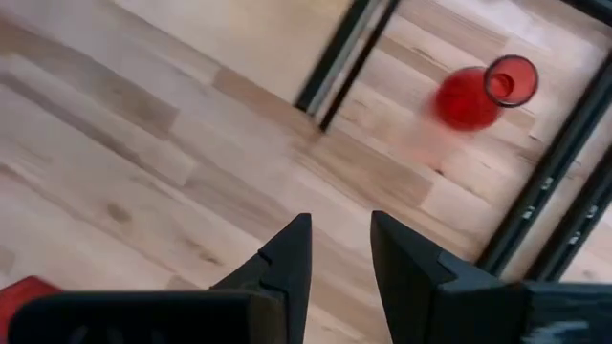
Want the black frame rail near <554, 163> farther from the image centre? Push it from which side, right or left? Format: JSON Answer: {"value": "left"}
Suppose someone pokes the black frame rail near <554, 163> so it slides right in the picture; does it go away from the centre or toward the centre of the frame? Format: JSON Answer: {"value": "away from the centre"}
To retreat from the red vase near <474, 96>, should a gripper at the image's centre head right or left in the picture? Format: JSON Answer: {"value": "left"}
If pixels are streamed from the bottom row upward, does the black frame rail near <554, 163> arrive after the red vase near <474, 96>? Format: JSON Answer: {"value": "no"}
